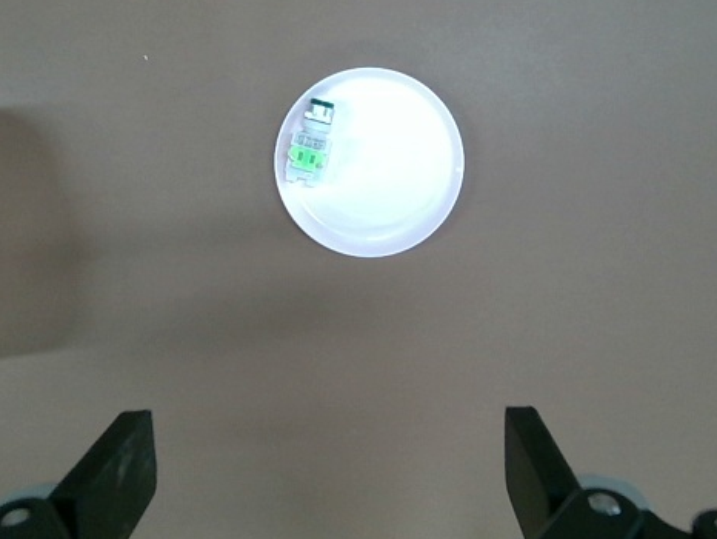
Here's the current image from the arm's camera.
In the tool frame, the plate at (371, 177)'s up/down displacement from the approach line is 3.4 centimeters up.
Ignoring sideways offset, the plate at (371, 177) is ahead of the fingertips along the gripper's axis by 44.0 centimeters.
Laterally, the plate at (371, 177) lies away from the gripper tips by 1.7 centimeters right.
